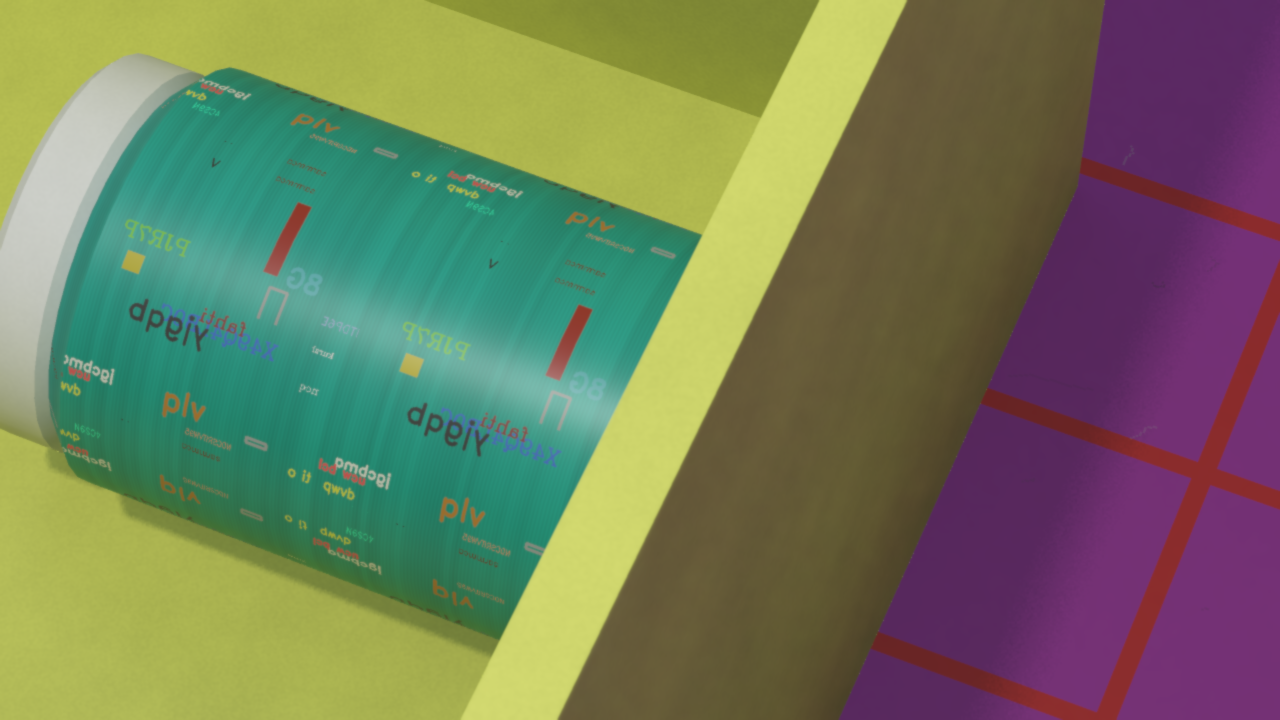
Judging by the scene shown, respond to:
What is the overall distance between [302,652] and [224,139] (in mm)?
103

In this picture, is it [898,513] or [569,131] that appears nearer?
[898,513]

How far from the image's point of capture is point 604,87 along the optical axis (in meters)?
0.83

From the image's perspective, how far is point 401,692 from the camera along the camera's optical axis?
762mm

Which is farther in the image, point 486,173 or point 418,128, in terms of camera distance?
point 418,128

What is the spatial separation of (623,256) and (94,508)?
0.13 meters

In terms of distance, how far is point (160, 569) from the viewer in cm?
77.6

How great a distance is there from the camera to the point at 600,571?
0.53m

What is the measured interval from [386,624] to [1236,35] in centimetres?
21.9

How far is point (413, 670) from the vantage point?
764 mm

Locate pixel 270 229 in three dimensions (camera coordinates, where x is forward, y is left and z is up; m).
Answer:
(0.717, 0.065, 0.023)

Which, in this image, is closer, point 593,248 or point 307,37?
point 593,248

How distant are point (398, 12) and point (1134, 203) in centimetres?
15.7

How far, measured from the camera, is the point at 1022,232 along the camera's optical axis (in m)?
0.77

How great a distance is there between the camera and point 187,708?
0.76 metres

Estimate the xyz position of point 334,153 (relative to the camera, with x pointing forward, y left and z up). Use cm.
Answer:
(72.8, 5.5, 3.7)

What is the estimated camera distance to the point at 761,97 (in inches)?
32.27

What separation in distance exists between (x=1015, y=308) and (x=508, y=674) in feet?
0.96

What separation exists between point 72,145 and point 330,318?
0.198ft

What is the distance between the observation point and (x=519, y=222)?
720 millimetres

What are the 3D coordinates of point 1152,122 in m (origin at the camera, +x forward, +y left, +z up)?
(0.828, -0.105, 0.048)
